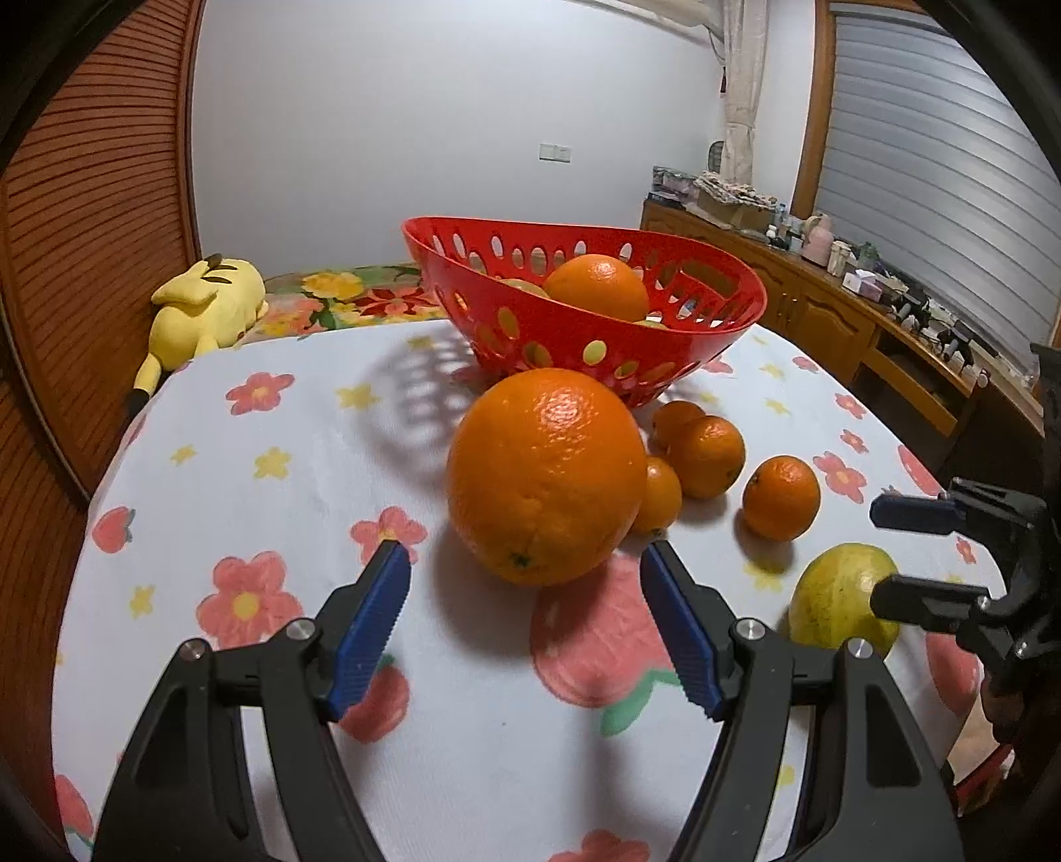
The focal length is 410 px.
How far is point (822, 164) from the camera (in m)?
1.24
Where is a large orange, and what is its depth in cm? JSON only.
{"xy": [547, 468], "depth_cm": 12.3}
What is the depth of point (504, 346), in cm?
20.0
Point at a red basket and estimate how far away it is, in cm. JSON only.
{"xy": [517, 330], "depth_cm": 18.1}
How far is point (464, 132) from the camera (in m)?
1.52
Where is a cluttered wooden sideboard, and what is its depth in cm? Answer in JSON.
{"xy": [801, 298], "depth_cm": 122.4}
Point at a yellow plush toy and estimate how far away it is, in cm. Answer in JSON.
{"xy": [211, 304], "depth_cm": 62.9}
